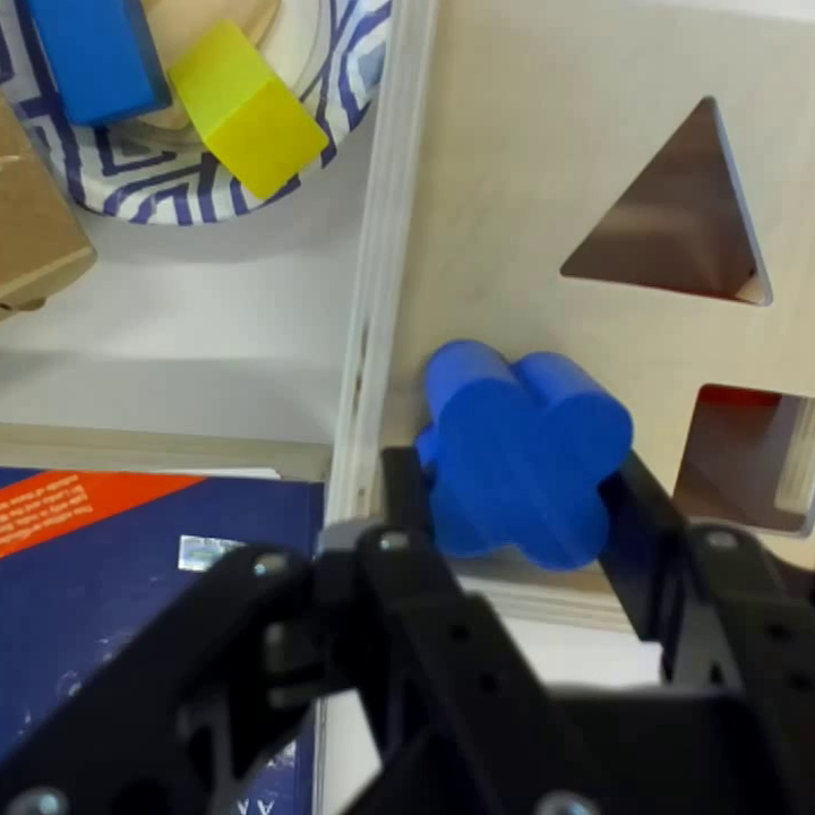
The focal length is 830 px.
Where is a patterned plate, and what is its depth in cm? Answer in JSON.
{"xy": [144, 177], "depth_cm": 29.0}
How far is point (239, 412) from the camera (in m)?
0.335
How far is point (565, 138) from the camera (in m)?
0.180
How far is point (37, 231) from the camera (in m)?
0.262
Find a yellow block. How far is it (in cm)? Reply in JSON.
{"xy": [264, 137], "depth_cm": 25.4}
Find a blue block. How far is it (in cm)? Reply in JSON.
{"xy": [99, 46], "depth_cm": 26.8}
